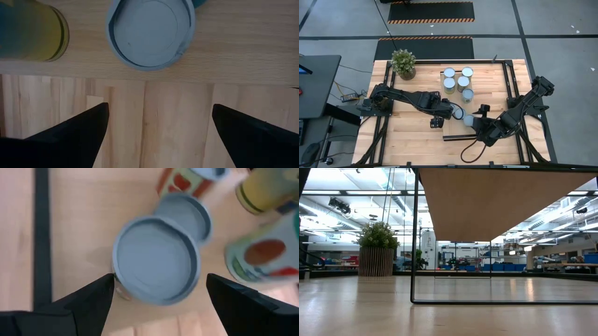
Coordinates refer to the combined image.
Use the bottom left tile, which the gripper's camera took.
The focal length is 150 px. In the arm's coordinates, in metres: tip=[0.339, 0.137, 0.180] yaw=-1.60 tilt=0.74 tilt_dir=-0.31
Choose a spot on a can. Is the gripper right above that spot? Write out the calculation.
Can: pixel (156, 263)
Where the gripper would land: (162, 278)
Gap right in the picture ≈ -0.006 m
Gap up in the picture ≈ 0.009 m
Picture right, in the arm's axes = (cos(yaw), sin(yaw)) = (cos(-1.60), sin(-1.60)) = (-0.029, -1.000)
Picture up, in the arm's axes = (-sin(yaw), cos(yaw)) = (1.000, -0.029)
Move = gap right × picture right + gap up × picture up = -0.006 × (-0.029, -1.000) + 0.009 × (1.000, -0.029) = (0.009, 0.006) m
New position = tip + move = (0.339, 0.137) + (0.009, 0.006) = (0.348, 0.143) m
Distance to move = √(0.009² + 0.006²) = 0.011 m
Lined up (within 0.02 m)? 0.011 < 0.02, so yes
